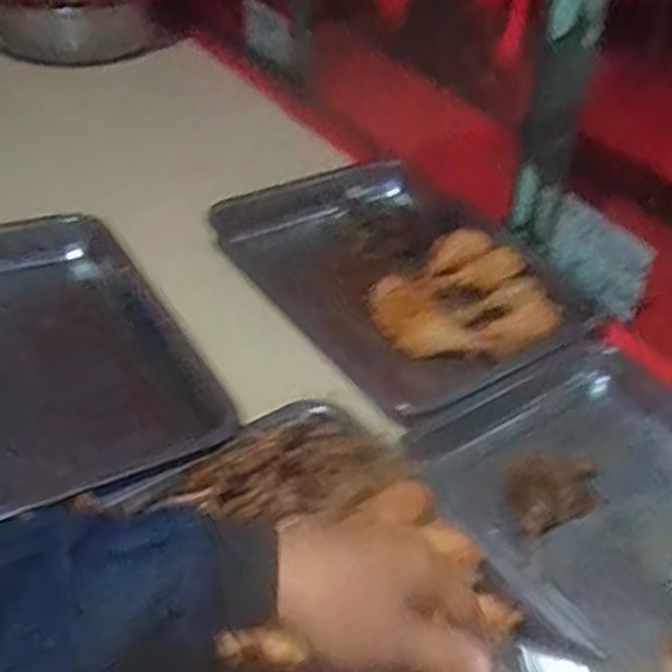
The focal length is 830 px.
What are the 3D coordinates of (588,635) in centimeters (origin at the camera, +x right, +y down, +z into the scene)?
(18.8, 22.3, 59.3)

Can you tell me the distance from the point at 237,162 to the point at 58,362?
938 mm

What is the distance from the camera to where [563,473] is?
2.342 feet

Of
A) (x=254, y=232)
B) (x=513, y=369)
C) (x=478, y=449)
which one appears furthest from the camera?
(x=254, y=232)

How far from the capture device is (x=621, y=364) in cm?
80.4

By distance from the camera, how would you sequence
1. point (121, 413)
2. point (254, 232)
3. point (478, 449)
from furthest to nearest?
point (254, 232) > point (121, 413) > point (478, 449)

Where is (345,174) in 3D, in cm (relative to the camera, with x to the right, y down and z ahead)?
(1.5, -20.7, 108.6)

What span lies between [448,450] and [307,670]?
9.41 inches

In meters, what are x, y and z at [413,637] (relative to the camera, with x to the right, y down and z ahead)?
(0.038, 0.148, 0.400)

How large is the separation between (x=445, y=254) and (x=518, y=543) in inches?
15.82

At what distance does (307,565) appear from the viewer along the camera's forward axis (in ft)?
1.29

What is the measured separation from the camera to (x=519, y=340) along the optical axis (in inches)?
33.16

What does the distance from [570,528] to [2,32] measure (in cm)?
111.2

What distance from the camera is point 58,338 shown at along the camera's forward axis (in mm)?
840

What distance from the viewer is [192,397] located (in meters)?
0.89

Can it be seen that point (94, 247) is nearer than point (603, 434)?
No

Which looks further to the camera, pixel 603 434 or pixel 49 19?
pixel 49 19

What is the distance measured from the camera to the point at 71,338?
0.84 m

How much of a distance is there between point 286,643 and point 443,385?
345mm

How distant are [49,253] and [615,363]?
59.1 centimetres

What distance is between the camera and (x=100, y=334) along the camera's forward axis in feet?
2.74

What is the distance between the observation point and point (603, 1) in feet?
2.69

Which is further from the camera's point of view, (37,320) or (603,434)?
(37,320)
